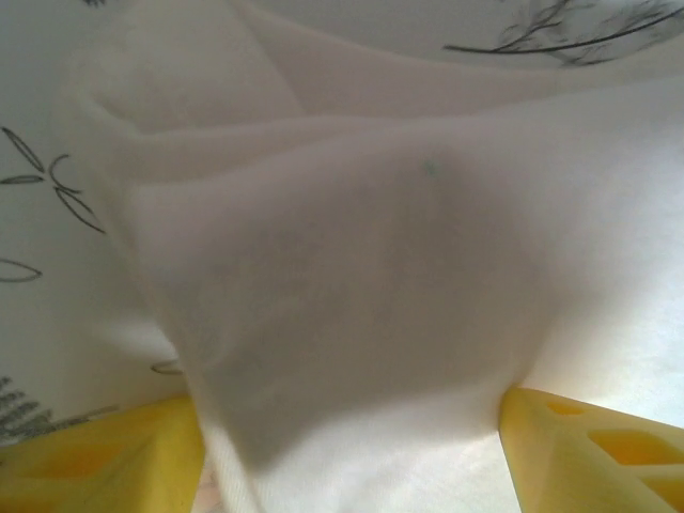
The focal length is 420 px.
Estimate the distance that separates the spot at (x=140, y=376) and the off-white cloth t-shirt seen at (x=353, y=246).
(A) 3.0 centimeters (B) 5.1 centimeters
B

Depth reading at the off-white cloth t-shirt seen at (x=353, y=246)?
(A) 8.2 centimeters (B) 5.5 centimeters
A

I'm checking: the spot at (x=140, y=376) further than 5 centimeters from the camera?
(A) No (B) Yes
B

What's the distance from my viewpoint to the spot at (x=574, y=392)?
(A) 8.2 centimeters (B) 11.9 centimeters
B

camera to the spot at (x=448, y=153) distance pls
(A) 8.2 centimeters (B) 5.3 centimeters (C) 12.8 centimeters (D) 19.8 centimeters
A

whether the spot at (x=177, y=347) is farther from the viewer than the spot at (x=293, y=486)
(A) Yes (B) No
B

